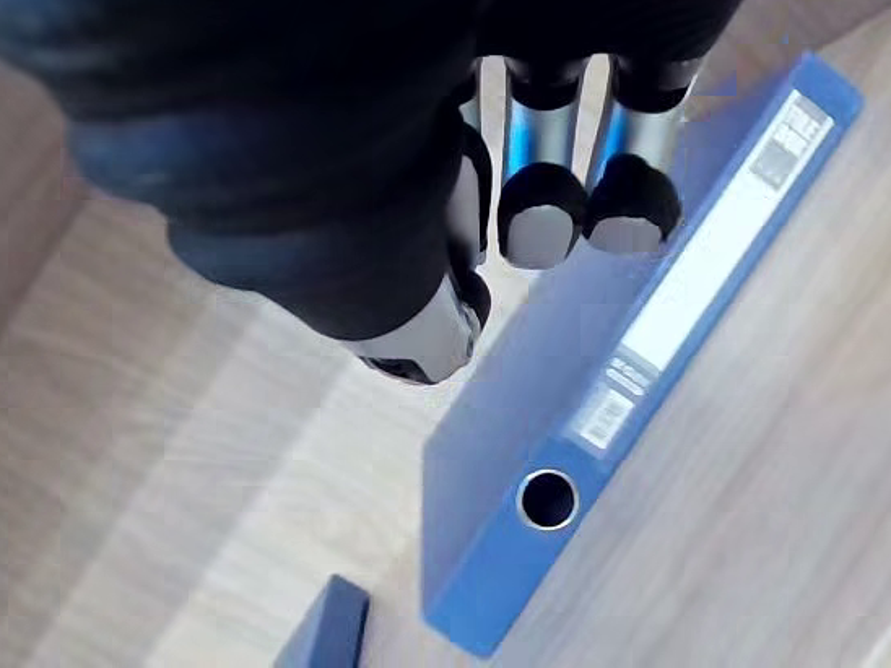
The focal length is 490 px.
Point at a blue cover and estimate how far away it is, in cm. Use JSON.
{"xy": [464, 517], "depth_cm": 27.6}
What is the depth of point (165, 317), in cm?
40.6
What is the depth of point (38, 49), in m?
0.042
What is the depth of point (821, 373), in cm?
16.2
